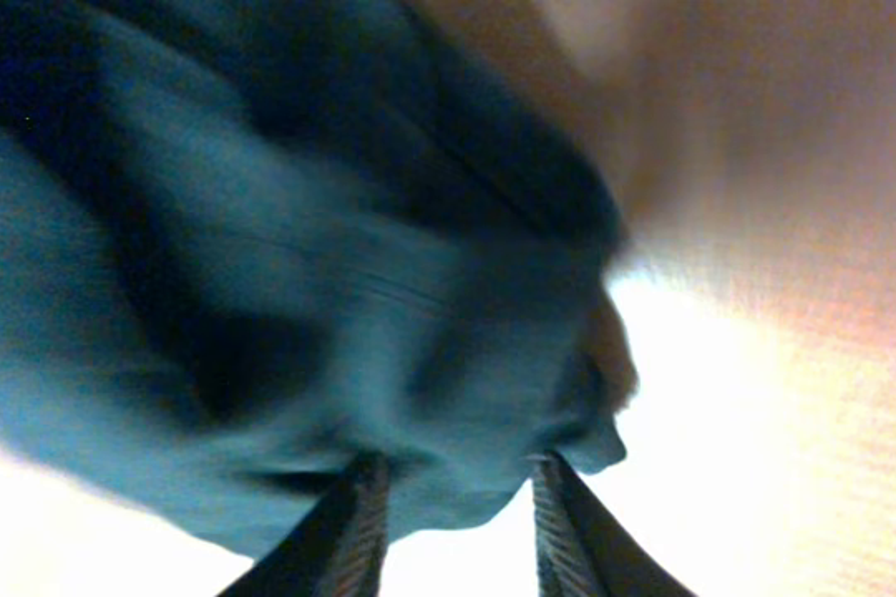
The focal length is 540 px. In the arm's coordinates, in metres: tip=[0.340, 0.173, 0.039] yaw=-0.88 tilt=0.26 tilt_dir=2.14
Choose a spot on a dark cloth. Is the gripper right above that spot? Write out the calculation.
Dark cloth: at (274, 231)
Spot straight below the gripper: (495, 399)
Gap right in the image ~ -0.050 m
Gap up in the image ~ 0.036 m
Image right, in the arm's axes = (cos(yaw), sin(yaw)) = (cos(-0.88), sin(-0.88)) = (0.637, -0.771)
Image up, in the arm's axes = (-sin(yaw), cos(yaw)) = (0.771, 0.637)
Move = gap right * image right + gap up * image up = -0.050 * (0.637, -0.771) + 0.036 * (0.771, 0.637) = (-0.004, 0.061) m
Goal = tip + move = (0.340, 0.173) + (-0.004, 0.061) = (0.336, 0.234) m
Length of the move = sqrt((-0.004)**2 + 0.061**2) = 0.061 m
Lined up (within 0.02 m)? 0.061 >= 0.02, so no
